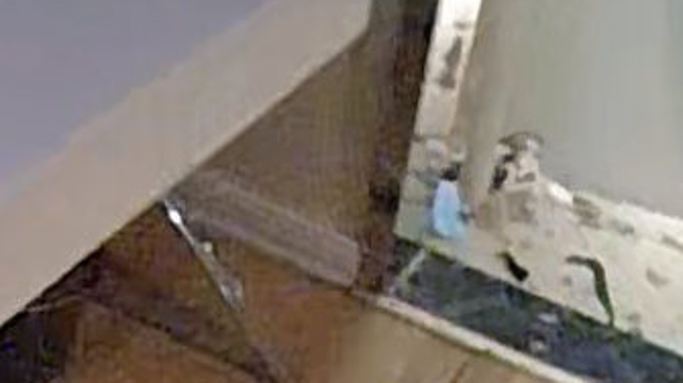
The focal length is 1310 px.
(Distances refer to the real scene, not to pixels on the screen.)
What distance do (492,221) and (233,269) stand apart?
53.0cm

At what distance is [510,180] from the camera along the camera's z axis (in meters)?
2.555

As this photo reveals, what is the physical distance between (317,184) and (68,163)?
0.851 m

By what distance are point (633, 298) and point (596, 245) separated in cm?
11.5

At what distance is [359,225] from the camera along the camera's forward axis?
2274 millimetres

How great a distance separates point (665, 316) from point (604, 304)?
142 millimetres

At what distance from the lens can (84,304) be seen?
80.76 inches

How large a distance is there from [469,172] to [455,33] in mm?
359

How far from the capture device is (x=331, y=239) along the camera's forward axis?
2285 millimetres

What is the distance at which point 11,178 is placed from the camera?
1.333 m

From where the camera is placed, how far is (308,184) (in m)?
2.225

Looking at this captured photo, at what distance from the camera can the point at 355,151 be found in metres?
2.158

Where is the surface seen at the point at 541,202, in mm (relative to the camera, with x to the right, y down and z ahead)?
(375, 20, 2523)

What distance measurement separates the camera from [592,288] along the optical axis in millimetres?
2501

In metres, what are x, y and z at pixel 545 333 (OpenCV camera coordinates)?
(0.357, 0.248, 2.371)

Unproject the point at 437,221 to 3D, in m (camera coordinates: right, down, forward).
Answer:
(0.182, 0.055, 2.541)

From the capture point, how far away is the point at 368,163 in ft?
7.161
